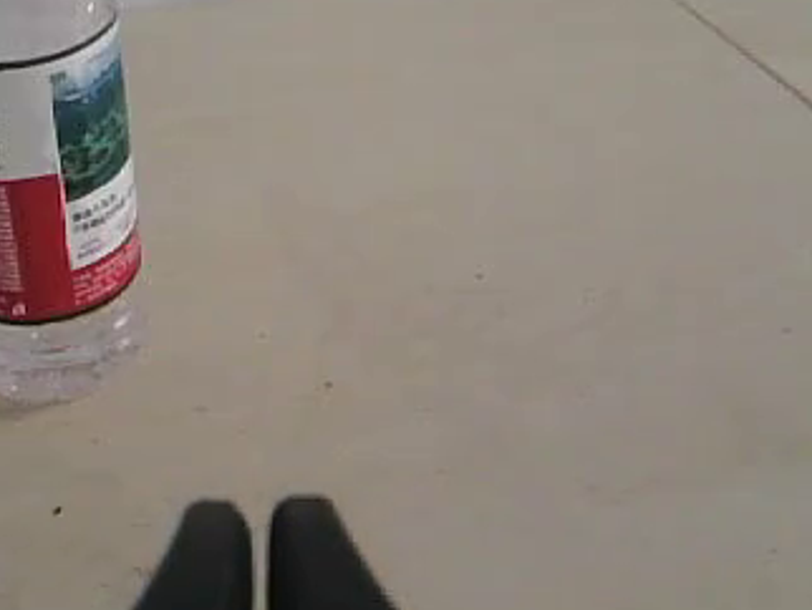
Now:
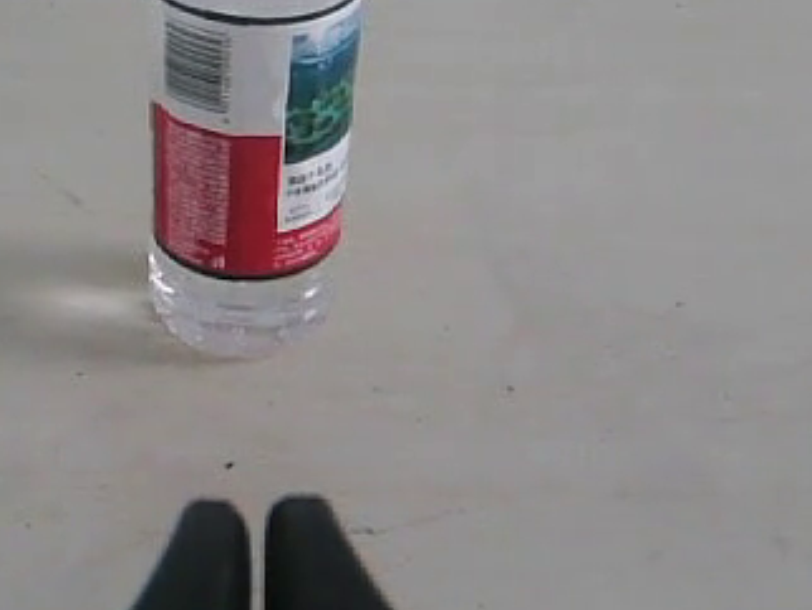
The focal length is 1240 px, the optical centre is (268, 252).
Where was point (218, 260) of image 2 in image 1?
[17, 307]
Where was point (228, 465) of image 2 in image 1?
[56, 510]
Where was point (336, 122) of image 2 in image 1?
[113, 152]
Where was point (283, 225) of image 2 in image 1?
[77, 262]
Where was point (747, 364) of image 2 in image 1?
[546, 325]
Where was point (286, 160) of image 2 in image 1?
[67, 197]
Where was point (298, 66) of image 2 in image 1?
[62, 104]
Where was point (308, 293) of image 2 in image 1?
[118, 324]
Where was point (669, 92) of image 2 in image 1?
[449, 76]
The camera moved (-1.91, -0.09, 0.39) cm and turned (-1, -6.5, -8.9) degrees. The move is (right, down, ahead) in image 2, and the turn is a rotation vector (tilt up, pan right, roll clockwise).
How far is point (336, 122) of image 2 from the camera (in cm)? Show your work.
Same point in image 1: (113, 152)
Lens distortion: small
Without the rotation = (113, 152) rotated by (1, 6.5, 8.9) degrees = (273, 119)
Parallax in x = 273 - 336 = -63 px
Pixels from centre = 273 - 268 = 5 px
Depth = (focal length * move right - pixels from centre * move ahead) / parallax = (1240 * (-1.91) - 5 * 0.39) / (-63) = (-2368.4 - 1.95) / (-63) = -2370.35 / (-63) = 37.6 cm
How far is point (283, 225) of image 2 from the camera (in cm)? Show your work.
Same point in image 1: (77, 262)
Lens distortion: small
Without the rotation = (77, 262) rotated by (1, 6.5, 8.9) degrees = (221, 222)
Parallax in x = 221 - 283 = -62 px
Pixels from centre = 221 - 268 = -47 px
Depth = (focal length * move right - pixels from centre * move ahead) / parallax = (1240 * (-1.91) - (-47) * 0.39) / (-62) = (-2368.4 - (-18.33)) / (-62) = -2350.07 / (-62) = 37.9 cm
